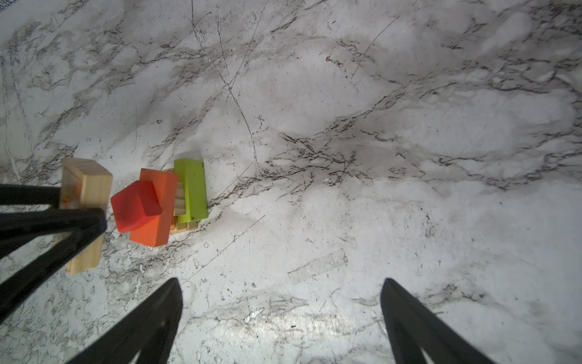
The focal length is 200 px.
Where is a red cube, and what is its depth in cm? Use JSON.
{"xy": [135, 207], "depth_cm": 15.9}
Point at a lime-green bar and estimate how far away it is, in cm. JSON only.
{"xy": [190, 190], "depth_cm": 20.4}
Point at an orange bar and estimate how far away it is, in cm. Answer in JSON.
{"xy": [158, 211], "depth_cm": 16.8}
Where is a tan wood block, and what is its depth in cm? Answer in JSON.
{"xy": [95, 192], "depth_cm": 11.9}
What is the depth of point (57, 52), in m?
0.316
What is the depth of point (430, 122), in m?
0.177
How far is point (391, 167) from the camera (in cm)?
18.2
